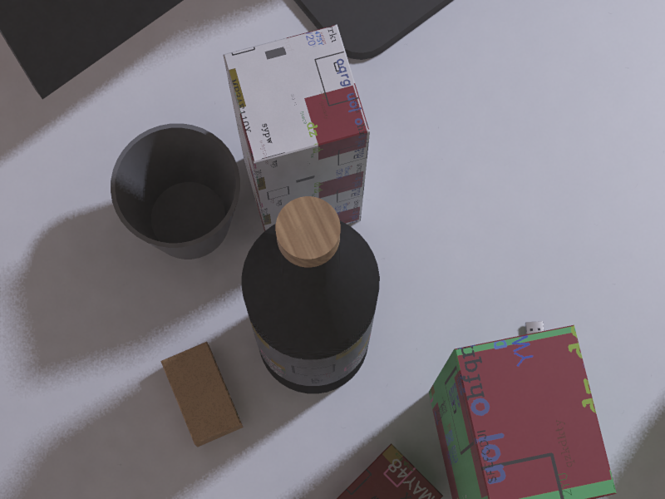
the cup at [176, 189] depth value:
909 millimetres
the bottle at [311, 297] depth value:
659 millimetres
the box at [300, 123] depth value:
722 millimetres
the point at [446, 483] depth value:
866 millimetres
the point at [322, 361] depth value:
743 millimetres
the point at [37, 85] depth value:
807 millimetres
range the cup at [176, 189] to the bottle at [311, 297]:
277 millimetres
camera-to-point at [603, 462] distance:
690 millimetres
